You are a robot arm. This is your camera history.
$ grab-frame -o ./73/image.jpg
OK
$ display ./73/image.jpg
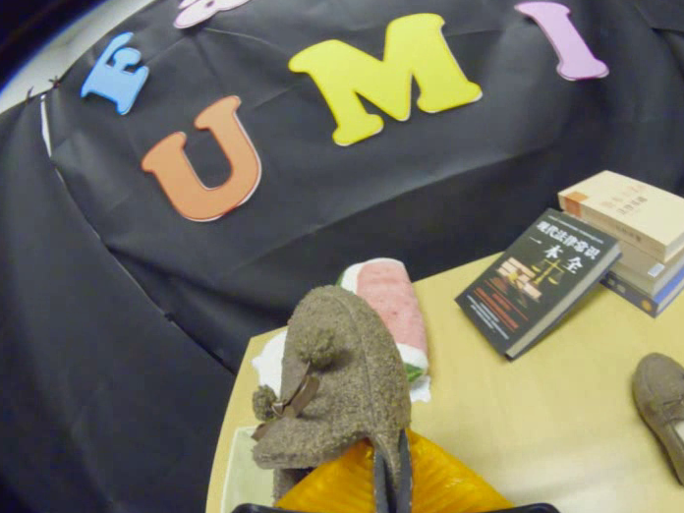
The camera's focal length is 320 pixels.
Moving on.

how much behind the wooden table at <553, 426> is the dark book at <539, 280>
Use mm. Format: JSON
{"result_mm": 149}

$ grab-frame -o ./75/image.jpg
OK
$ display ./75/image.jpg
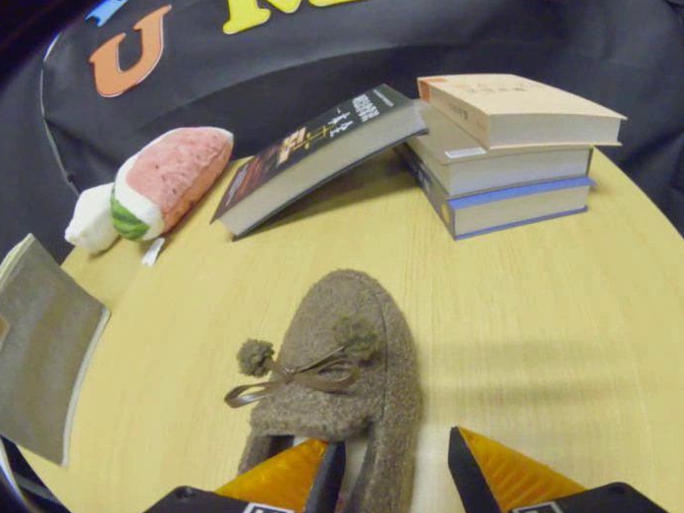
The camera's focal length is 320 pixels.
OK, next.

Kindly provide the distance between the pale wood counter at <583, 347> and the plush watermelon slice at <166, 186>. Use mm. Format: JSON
{"result_mm": 547}

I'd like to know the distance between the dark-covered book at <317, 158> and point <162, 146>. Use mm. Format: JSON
{"result_mm": 341}

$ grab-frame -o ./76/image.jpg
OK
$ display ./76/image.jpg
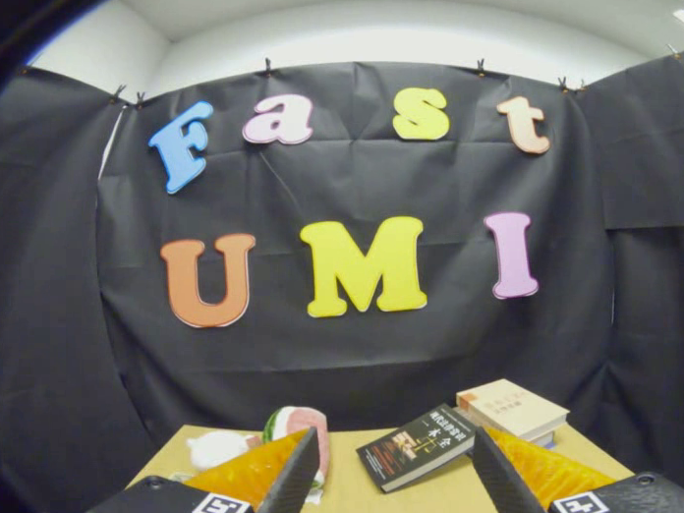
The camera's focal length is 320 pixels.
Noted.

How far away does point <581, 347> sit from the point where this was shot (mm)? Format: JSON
{"result_mm": 838}

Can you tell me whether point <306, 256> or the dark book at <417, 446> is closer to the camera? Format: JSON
{"result": "dark book at <417, 446>"}

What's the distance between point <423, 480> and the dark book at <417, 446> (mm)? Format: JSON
{"result_mm": 98}

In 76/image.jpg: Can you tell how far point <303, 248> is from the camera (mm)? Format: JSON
{"result_mm": 934}

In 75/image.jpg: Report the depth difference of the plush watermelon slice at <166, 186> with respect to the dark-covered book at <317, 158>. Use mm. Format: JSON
{"result_mm": 108}

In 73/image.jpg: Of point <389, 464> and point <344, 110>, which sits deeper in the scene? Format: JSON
{"result": "point <344, 110>"}

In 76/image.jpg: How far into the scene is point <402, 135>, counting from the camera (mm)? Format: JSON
{"result_mm": 945}

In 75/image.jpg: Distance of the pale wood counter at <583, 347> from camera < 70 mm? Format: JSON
{"result": false}

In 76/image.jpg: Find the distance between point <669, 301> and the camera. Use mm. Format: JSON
{"result_mm": 572}

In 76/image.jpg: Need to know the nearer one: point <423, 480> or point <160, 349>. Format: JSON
{"result": "point <423, 480>"}

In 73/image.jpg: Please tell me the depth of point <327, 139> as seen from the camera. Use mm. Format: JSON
{"result_mm": 671}

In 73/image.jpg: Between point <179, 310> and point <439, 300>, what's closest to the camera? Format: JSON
{"result": "point <439, 300>"}

